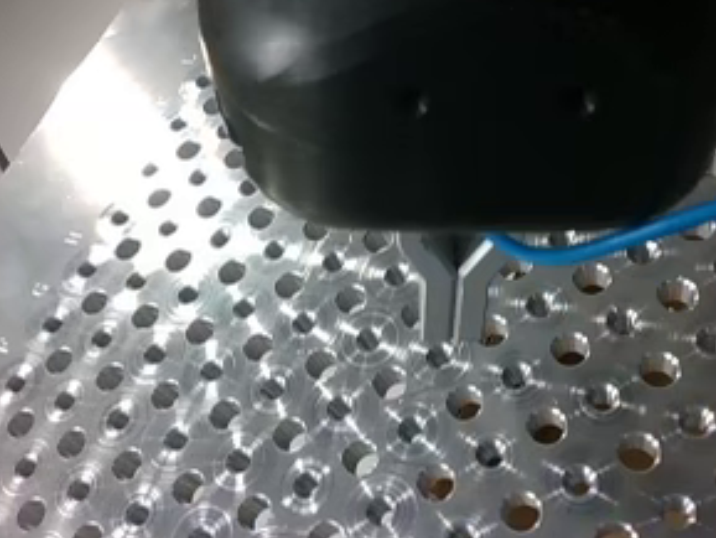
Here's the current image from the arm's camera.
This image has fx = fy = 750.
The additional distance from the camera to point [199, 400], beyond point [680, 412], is 39 mm.
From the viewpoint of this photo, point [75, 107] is 291 mm away.
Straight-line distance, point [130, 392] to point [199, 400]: 23 mm.
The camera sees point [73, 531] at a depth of 200 mm.
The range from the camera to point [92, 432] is 213 mm.
